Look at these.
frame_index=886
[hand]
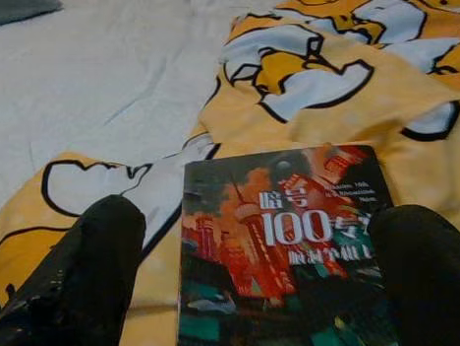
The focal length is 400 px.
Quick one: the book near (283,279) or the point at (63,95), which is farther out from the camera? point at (63,95)
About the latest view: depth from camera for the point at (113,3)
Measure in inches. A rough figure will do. 40
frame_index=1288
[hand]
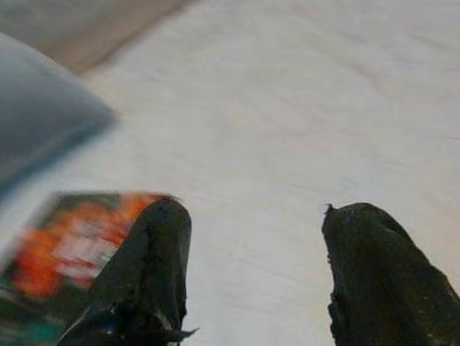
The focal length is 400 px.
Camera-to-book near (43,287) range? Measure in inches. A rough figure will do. 12
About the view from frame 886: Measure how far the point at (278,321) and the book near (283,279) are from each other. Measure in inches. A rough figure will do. 1
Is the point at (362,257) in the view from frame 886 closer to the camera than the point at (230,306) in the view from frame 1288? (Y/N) Y
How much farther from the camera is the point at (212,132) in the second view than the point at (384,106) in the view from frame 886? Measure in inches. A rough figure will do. 6
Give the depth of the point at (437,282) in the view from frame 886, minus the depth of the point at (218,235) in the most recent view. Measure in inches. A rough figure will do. -10
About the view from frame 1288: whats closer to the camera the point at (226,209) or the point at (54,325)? point at (54,325)
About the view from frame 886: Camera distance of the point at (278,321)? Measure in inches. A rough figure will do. 8
